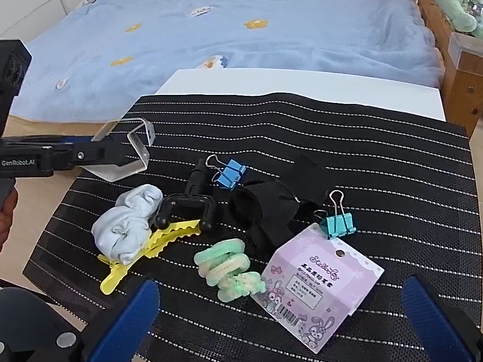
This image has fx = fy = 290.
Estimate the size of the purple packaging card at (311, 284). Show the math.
Physical size ≈ 7.4 cm
Opposite edges: (278, 323), (348, 243)
Size in the image = √((348 − 278)² + (323 − 243)²) = 106 px
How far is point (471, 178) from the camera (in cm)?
23.5
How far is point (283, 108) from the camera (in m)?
0.312
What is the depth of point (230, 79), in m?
0.374
